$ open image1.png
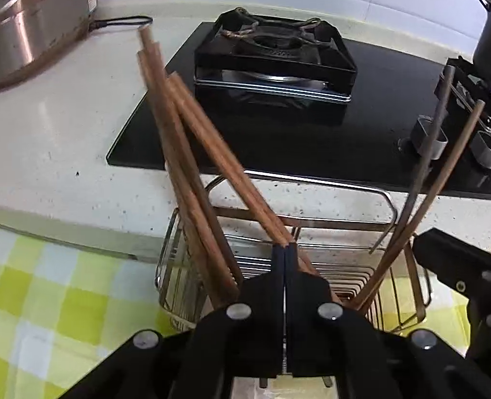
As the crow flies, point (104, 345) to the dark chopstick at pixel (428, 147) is 323mm.
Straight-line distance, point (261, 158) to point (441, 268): 199mm.
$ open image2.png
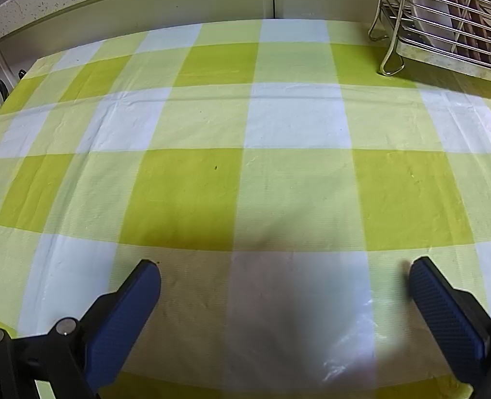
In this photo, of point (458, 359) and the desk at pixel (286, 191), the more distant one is the desk at pixel (286, 191).
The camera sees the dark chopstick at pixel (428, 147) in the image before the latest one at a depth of 157mm.
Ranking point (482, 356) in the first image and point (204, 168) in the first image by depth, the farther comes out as point (204, 168) in the first image.
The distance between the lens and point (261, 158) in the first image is 283mm.
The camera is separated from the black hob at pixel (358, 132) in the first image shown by 323mm.
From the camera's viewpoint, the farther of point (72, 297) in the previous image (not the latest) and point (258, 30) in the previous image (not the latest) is point (258, 30) in the previous image (not the latest).
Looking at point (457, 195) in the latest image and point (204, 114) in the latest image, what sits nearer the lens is point (457, 195) in the latest image.
